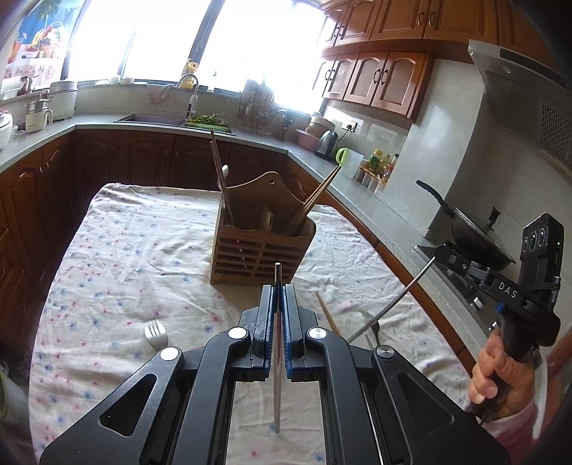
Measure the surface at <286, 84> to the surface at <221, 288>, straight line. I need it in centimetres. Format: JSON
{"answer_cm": 201.7}
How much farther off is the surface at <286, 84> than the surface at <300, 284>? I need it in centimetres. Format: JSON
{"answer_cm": 128.4}
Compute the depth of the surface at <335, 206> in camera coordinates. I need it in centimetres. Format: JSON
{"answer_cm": 89.9}
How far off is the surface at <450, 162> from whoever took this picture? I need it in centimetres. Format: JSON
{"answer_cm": 66.6}
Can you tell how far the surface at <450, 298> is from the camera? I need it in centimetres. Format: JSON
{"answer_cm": 44.2}
